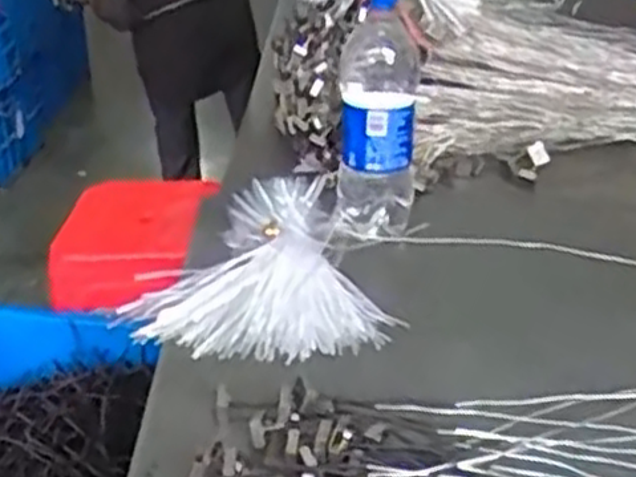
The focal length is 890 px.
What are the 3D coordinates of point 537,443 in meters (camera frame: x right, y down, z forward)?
(0.209, 0.195, 0.840)

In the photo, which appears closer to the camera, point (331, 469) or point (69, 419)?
point (331, 469)

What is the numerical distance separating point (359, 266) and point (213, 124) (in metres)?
1.632

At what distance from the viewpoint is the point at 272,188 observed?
1.262 meters

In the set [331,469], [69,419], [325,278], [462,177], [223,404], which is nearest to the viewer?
[331,469]

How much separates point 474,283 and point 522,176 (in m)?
0.334

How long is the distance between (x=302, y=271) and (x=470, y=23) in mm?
902

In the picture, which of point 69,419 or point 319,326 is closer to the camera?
point 319,326

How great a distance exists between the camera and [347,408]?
2.932ft

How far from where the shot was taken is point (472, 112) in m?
1.480

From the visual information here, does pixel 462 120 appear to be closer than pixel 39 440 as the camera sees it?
No

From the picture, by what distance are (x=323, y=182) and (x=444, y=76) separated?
0.538m

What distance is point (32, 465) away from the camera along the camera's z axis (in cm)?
117.7

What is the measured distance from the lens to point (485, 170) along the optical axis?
4.870 ft

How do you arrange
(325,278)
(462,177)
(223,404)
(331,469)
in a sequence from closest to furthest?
(331,469), (223,404), (325,278), (462,177)

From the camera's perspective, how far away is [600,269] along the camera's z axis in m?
1.171

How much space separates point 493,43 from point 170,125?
118.9 centimetres

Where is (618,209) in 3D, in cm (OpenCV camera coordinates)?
(45.4, -4.4, 133.2)

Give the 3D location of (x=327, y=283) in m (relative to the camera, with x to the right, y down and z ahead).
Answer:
(0.012, 0.056, 1.100)

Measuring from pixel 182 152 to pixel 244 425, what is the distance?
1.941 meters

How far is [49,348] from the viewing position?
1409 millimetres

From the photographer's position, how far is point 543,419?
0.876 meters

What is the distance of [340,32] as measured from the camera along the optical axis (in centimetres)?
175.5
